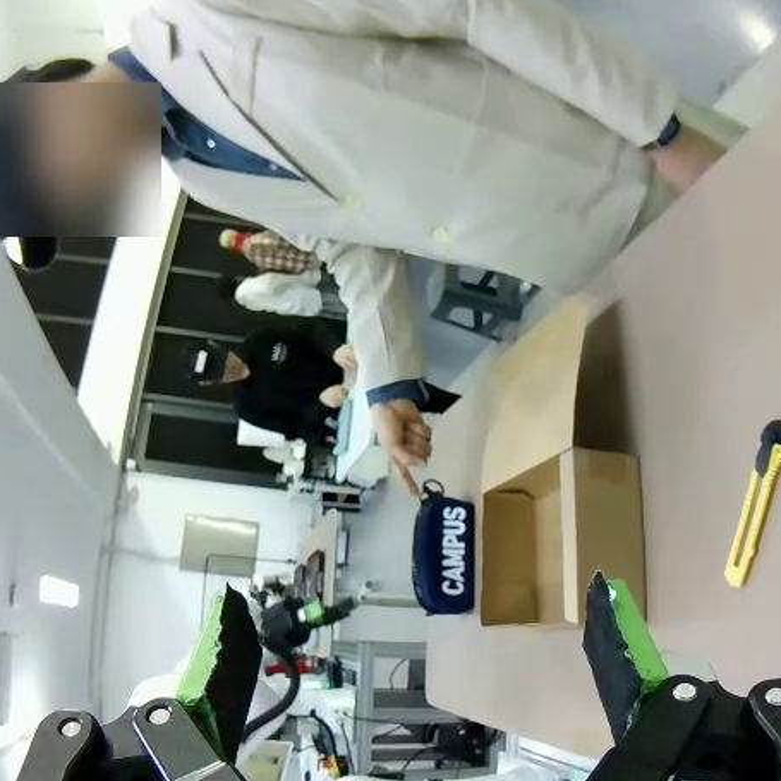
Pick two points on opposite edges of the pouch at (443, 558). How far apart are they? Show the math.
Real size ~ 21.4 cm
Opposite edges: (443, 491), (443, 615)
Size in the image = 615 - 491 = 124 px
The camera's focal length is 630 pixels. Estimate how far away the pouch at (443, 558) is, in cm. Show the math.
Distance = focal length * real size / size in the image = 630 * 21.4 / 124 = 108.7 cm
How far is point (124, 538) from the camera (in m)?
5.63
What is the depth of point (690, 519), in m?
0.56
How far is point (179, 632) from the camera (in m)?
5.49
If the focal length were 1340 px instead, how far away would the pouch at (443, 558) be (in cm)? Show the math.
Distance = focal length * real size / size in the image = 1340 * 21.4 / 124 = 231.3 cm
